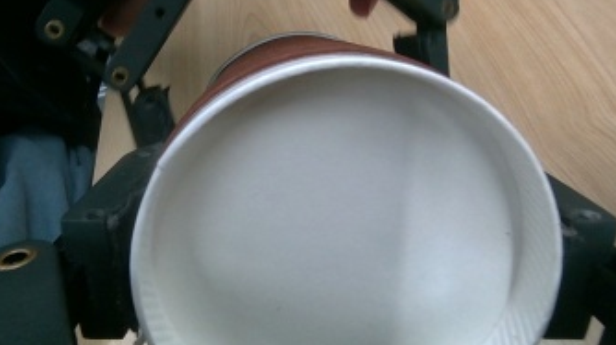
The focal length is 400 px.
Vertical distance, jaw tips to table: 10.9 centimetres
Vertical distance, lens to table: 20.4 centimetres
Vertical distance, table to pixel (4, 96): 3.7 centimetres
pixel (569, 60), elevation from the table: 0.0 centimetres
